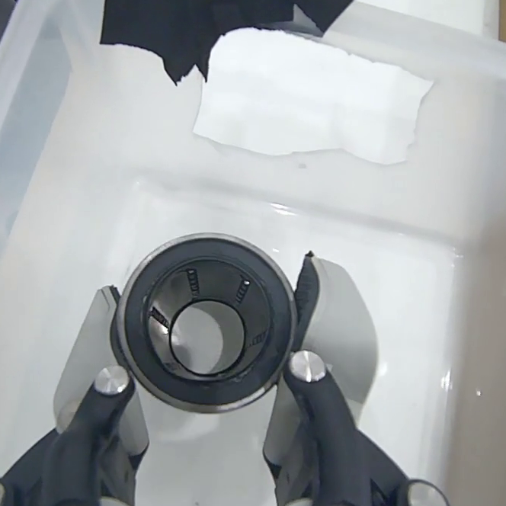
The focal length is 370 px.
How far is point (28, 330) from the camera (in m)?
0.168
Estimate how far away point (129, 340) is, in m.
0.105
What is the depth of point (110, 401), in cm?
8.4
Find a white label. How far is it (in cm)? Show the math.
Position in the image: (306, 99)
Edges: (209, 75), (414, 131)
Size in the image = sqrt((414 - 209)^2 + (131 - 75)^2) = 213 px
Actual size: about 7.1 cm
Depth = focal length * actual size / size in the image = 370 * 7.1 / 213 = 12.3 cm
